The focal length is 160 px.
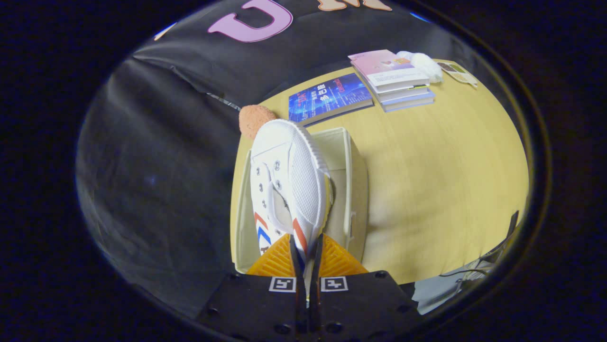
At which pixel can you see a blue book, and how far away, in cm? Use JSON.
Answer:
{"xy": [329, 97], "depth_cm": 40.8}

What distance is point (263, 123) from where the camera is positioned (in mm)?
460

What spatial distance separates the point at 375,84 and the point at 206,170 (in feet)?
2.48

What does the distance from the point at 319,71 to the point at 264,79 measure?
0.27m

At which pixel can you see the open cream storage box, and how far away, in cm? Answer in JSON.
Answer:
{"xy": [354, 190], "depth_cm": 18.3}

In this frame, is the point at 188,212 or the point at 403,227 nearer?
the point at 403,227

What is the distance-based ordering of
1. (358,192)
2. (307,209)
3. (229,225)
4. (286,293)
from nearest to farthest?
(286,293) < (307,209) < (358,192) < (229,225)

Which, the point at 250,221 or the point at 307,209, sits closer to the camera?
the point at 307,209

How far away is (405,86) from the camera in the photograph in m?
0.26

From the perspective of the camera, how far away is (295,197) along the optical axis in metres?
0.12

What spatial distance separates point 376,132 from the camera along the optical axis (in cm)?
35.1

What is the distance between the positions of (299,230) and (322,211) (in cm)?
2.4

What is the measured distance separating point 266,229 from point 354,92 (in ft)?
1.45

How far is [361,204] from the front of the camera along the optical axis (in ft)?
0.78

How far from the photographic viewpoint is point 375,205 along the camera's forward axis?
0.31 m

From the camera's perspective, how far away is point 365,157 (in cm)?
35.1

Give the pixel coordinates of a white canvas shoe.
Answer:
(290,180)

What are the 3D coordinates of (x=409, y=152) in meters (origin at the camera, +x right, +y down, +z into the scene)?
(0.231, -0.065, 0.299)

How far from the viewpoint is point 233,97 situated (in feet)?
2.23

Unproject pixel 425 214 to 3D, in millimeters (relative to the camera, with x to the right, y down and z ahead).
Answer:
(247, 89, 250)
